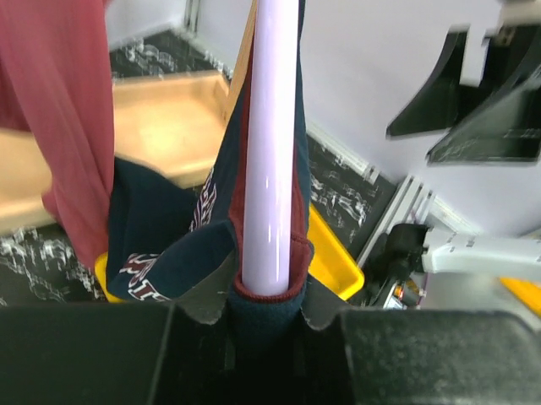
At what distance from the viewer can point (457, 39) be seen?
31.7 centimetres

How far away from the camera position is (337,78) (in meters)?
0.792

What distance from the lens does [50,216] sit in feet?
1.673

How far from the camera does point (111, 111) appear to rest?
459 mm

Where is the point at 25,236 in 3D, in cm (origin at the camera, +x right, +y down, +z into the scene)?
(-38.1, 4.8, 50.5)

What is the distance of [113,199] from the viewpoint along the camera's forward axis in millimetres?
491

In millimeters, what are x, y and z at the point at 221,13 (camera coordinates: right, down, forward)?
(-134, -505, 860)

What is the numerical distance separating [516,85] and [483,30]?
1.479 ft

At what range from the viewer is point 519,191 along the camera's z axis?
0.730 m

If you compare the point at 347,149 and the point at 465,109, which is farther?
the point at 347,149

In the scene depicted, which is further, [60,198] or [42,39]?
[60,198]

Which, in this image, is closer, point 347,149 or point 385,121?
point 385,121

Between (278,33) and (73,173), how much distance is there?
0.401m

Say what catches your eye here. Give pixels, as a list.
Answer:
- lavender hanger (270, 152)

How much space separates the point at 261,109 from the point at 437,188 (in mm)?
866

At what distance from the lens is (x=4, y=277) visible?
47.0cm

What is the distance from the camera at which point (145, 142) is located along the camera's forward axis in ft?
2.146

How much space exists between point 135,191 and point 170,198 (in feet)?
0.170
